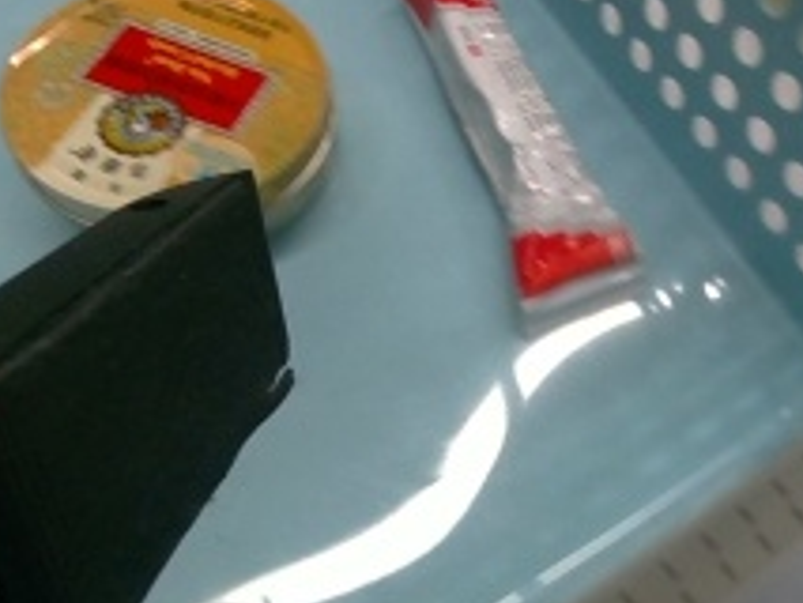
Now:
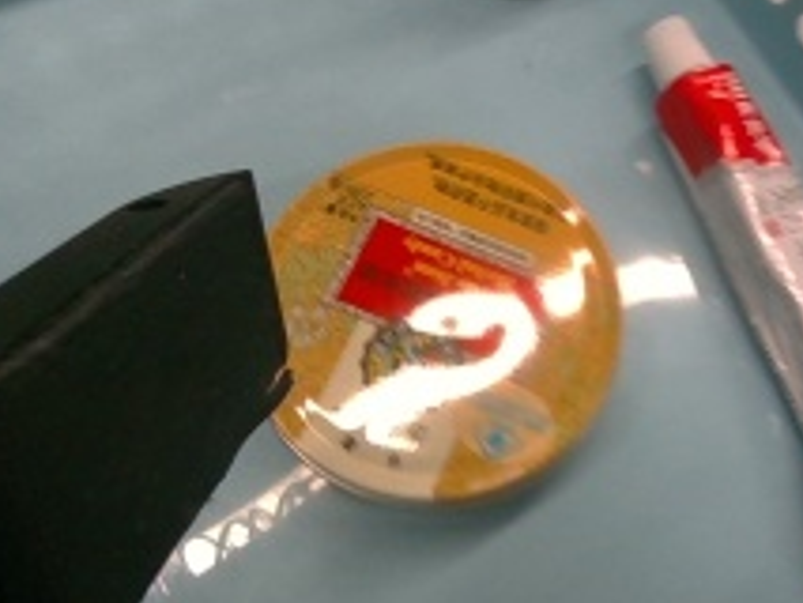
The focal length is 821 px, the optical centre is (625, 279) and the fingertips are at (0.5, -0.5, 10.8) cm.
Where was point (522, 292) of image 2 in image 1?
[243, 78]
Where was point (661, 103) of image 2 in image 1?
out of view
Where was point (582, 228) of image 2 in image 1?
[302, 36]
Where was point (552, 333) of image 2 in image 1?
[265, 107]
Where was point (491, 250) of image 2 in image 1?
[222, 50]
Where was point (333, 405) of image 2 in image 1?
[69, 148]
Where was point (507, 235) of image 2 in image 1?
[236, 40]
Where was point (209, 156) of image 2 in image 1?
[16, 10]
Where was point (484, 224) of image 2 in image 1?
[218, 32]
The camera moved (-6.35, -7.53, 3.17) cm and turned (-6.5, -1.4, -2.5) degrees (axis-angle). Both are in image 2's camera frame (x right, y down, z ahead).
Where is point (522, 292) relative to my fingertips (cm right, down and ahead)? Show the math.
Same point in image 1: (243, 78)
Lens distortion: small
Corrected for the turn = (243, 78) rotated by (6.5, 1.4, 2.5) degrees = (265, -38)
Disparity in y = -38 - 292 = -330 px
Pixels from centre = -38 - 279 = -317 px
Depth = (focal length * move down - pixels from centre * move ahead) / disparity = (821 * (-7.53) - (-317) * 3.17) / (-330) = (-6182.13 - (-1004.89)) / (-330) = -5177.24 / (-330) = 15.7 cm
Right of the camera = (x - centre x) * depth / focal length = (522 - 625) * 15.7 / 821 = -2.0 cm
Down from the camera = (y - centre y) * depth / focal length = (292 - 279) * 15.7 / 821 = 0.2 cm
From the fingertips = (right, down, depth) - fingertips = (-2.0, 0.2, 15.7) - (0.5, -0.5, 10.8) = (-2.5, 0.7, 4.9) cm
Between the fingers? no
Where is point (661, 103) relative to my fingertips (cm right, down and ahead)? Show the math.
Same point in image 1: out of view, so can't triangulate
Depth ≈ 19.3 cm
Right of the camera = (x - centre x) * depth / focal length = (661 - 625) * 19.3 / 821 = 0.8 cm
Down from the camera = (y - centre y) * depth / focal length = (103 - 279) * 19.3 / 821 = -4.1 cm
From the fingertips = (right, down, depth) - fingertips = (0.8, -4.1, 19.3) - (0.5, -0.5, 10.8) = (0.3, -3.6, 8.5) cm
Between the fingers? no
